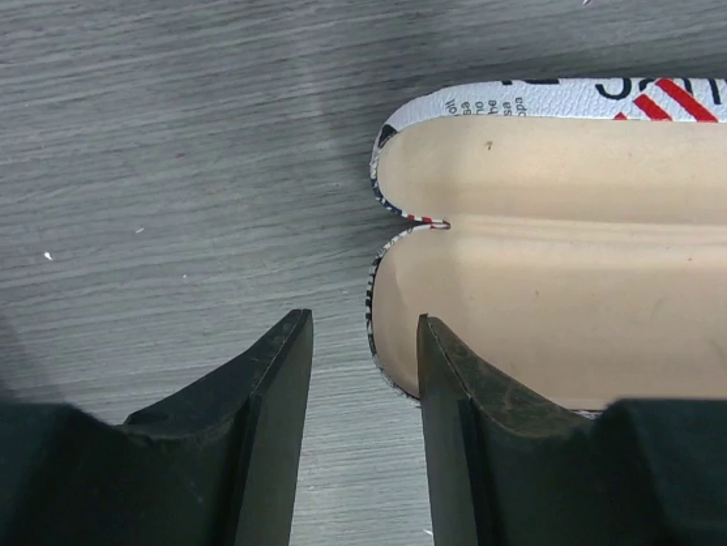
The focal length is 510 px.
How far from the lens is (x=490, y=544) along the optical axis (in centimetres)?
7.1

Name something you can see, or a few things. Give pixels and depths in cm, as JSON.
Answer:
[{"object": "open flag-patterned case", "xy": [578, 277], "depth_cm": 16.9}]

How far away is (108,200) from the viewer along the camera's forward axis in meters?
0.17

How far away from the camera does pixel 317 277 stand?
185 mm

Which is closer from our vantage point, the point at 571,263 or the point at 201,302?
the point at 571,263

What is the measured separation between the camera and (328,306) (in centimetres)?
19.1

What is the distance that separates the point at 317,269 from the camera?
0.18 metres

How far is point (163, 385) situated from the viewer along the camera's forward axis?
20.8cm

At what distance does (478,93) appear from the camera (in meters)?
0.14

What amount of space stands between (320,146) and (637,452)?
0.472ft

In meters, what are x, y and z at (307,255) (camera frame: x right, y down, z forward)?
(-0.020, -0.006, 0.182)

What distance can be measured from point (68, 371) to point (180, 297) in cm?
6.1

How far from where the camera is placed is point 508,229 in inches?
6.49

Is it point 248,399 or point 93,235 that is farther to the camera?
point 93,235

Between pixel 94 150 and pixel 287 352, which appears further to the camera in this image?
pixel 94 150

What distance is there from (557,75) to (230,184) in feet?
0.36

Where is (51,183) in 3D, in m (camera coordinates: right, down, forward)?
(-0.105, -0.030, 0.172)

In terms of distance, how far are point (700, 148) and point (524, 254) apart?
0.06 m
